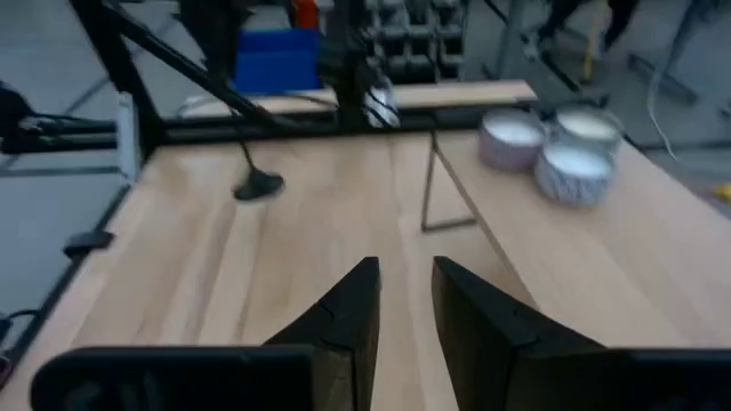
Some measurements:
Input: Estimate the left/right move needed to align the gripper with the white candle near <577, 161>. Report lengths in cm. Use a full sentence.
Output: Lining my fingers up with the white candle near <577, 161> takes a sideways move of 16.9 cm right.
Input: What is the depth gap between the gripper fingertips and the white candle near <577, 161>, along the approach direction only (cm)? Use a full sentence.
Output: Only counting the approach direction, the white candle near <577, 161> is forward of the fingertip plane by 21.2 cm.
